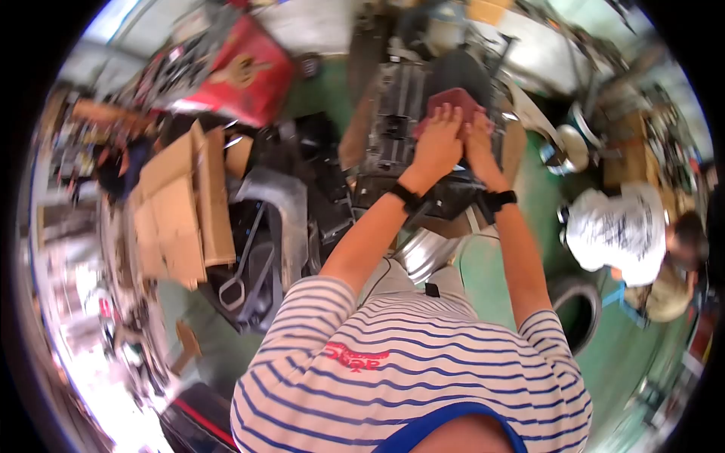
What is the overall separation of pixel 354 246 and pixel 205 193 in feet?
3.385

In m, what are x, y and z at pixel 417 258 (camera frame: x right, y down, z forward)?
(0.211, 0.071, 1.017)

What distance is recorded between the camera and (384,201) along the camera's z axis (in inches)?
14.67

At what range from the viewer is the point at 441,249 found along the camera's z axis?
0.962 metres

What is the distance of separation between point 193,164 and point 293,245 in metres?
0.740

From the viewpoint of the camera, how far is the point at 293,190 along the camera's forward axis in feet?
3.597

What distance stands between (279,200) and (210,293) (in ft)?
2.679

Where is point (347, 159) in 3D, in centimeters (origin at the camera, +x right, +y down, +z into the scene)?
(-6.7, -25.3, 67.5)

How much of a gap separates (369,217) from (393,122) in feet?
1.027

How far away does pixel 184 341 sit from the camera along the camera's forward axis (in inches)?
56.11

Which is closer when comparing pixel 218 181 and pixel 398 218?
pixel 398 218

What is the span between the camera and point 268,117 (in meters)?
1.290

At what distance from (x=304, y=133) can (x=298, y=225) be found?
53.0 centimetres

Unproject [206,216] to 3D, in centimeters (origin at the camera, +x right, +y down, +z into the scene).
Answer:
(-83.6, -13.6, 96.6)

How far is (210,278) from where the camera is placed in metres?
1.210

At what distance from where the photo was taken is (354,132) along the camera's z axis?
2.204 ft

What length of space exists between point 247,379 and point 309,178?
1165 mm

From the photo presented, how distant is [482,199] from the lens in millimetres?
416

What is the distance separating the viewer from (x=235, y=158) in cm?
126.7
